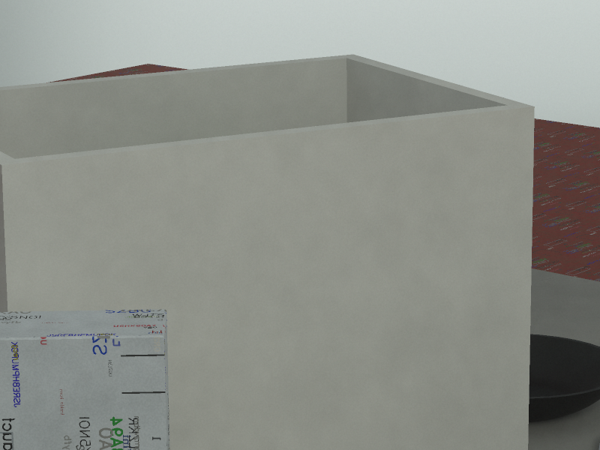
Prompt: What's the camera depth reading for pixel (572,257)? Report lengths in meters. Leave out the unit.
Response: 4.94

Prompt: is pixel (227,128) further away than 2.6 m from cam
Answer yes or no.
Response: No.

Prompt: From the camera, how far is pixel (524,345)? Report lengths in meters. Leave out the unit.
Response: 1.17

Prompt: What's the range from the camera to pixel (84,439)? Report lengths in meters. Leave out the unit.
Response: 0.90

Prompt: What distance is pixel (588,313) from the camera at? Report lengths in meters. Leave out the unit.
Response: 1.55

